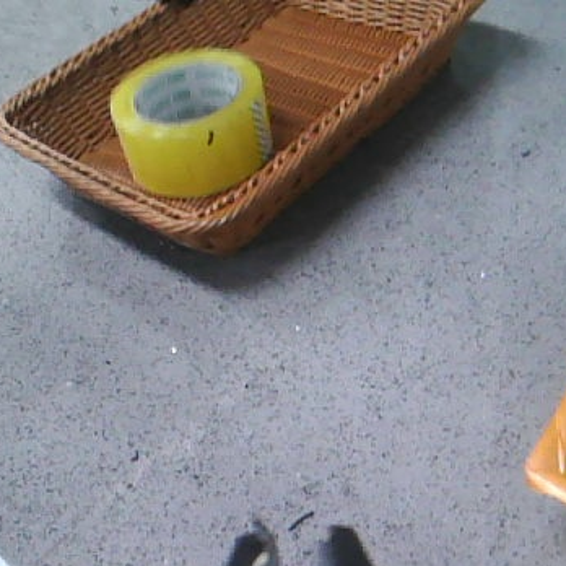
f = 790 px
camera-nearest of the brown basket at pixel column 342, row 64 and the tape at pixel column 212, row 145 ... tape
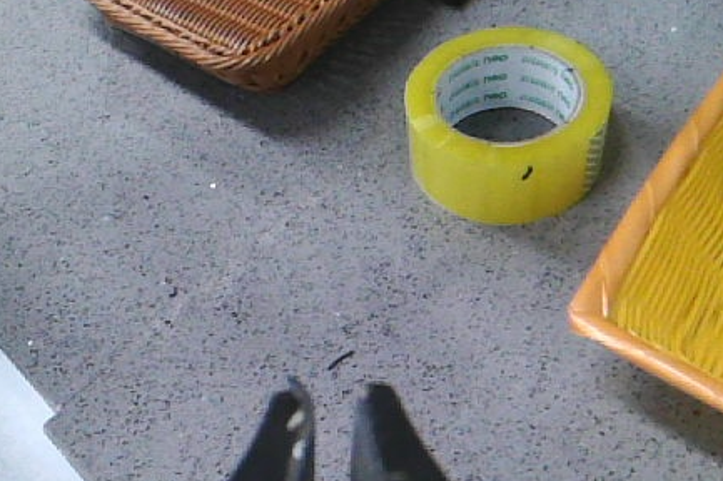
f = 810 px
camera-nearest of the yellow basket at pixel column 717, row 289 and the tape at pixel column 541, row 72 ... yellow basket
